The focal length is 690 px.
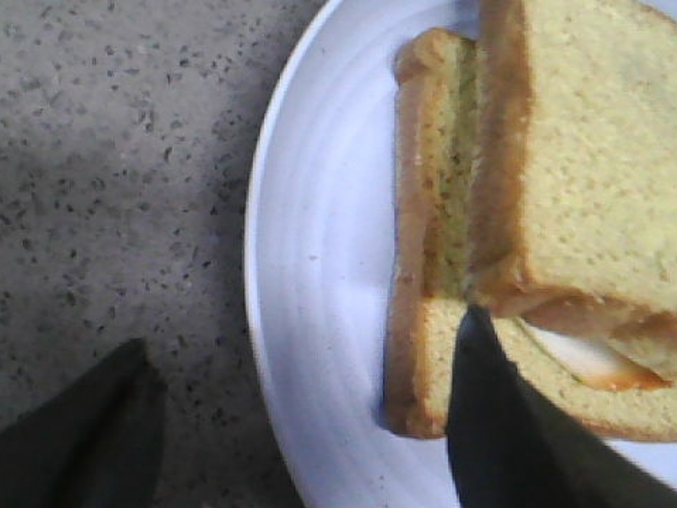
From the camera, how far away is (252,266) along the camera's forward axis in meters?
0.16

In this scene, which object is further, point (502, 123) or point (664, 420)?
point (664, 420)

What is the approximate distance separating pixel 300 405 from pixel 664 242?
96 millimetres

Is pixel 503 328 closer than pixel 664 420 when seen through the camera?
Yes

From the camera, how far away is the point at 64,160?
17.5 centimetres

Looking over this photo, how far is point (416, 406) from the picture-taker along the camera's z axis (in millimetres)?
180

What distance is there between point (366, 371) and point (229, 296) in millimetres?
44

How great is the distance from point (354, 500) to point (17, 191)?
11.3 cm

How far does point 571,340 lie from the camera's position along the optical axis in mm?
191

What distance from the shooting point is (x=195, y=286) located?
183 mm

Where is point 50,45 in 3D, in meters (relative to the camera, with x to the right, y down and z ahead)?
(-0.075, -0.054, 0.179)

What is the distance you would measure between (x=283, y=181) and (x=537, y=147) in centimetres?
6.3

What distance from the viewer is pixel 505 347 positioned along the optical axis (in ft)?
0.62

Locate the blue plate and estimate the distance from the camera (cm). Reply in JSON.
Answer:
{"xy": [322, 401], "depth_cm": 18.1}

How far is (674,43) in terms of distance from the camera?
20.4 centimetres

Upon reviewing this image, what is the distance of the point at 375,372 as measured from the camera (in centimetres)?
19.6

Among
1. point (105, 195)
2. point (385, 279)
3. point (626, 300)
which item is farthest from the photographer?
point (385, 279)

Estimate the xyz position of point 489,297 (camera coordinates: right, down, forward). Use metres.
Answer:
(0.032, 0.009, 0.149)

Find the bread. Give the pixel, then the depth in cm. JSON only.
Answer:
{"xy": [619, 173], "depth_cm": 17.1}
